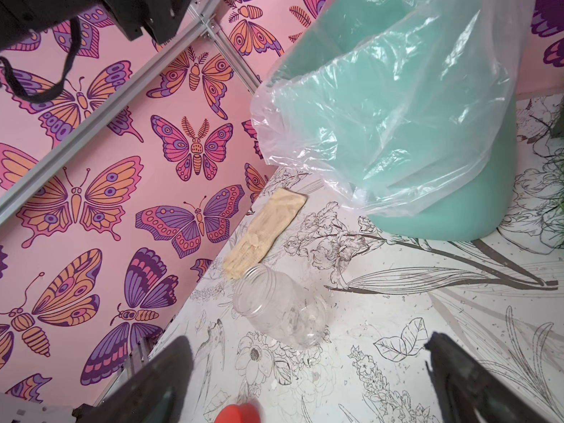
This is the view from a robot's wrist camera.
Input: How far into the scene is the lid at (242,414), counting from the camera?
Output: 325 millimetres
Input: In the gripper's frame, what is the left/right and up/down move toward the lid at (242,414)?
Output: left: 92 millimetres, down: 284 millimetres
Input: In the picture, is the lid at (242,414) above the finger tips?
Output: no
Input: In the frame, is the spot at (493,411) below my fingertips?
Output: yes
